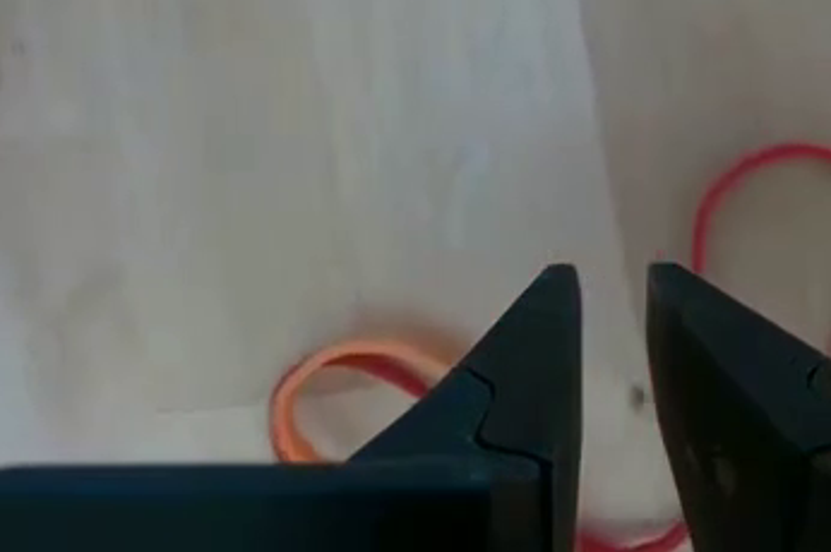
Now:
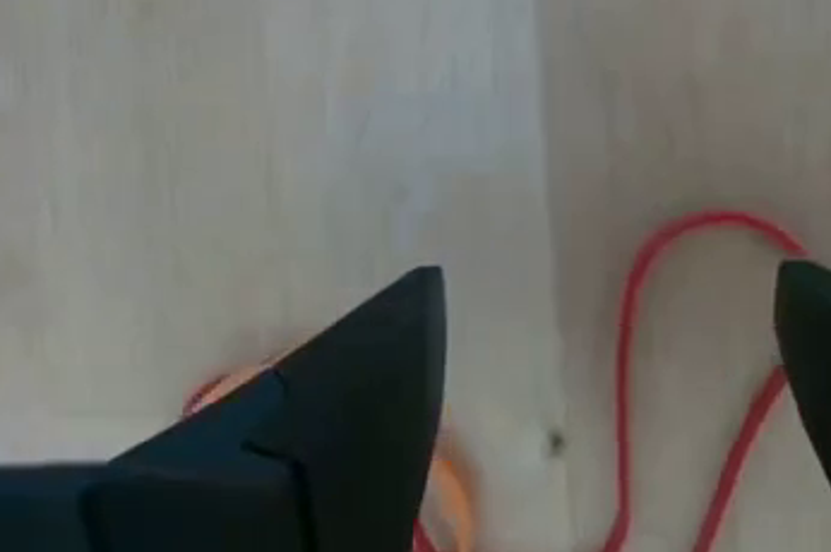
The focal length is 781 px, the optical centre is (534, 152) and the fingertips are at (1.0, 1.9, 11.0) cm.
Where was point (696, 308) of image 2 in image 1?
[769, 243]
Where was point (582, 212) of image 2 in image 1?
[639, 159]
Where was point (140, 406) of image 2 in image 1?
[232, 396]
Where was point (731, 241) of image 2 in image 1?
[798, 171]
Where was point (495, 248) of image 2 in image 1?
[554, 209]
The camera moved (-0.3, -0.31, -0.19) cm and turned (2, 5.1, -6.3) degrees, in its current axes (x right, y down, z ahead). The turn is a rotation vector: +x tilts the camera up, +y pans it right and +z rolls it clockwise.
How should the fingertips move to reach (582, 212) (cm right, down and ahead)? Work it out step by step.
In image 1: (639, 159)
Lens distortion: small
With the camera's turn undone = (639, 159) rotated by (-2, -5.1, 6.3) degrees = (566, 194)
Parallax in y = 194 - 212 = -18 px
Pixels from centre = 194 - 152 = 42 px
Depth = (focal length * move down - pixels from centre * move ahead) / parallax = (781 * (-0.31) - 42 * (-0.19)) / (-18) = (-242.11 - (-7.98)) / (-18) = -234.13 / (-18) = 13.0 cm
Right of the camera = (x - centre x) * depth / focal length = (582 - 534) * 13.0 / 781 = 0.8 cm
Down from the camera = (y - centre y) * depth / focal length = (212 - 152) * 13.0 / 781 = 1.0 cm
From the fingertips = (right, down, depth) - fingertips = (0.8, 1.0, 13.0) - (1.0, 1.9, 11.0) = (-0.2, -0.9, 2.0) cm
Would closing now pinch that exact spot? no
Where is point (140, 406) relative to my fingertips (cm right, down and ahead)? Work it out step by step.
In image 1: (232, 396)
Lens distortion: small, but the shift is too small to rely on once the turn is undone
Estimated depth: about 14.8 cm
Right of the camera: about -7.6 cm
Down from the camera: about 4.9 cm
From the fingertips = (right, down, depth) - fingertips = (-7.6, 4.9, 14.8) - (1.0, 1.9, 11.0) = (-8.6, 3.0, 3.8) cm
Would closing now pinch that exact spot? no
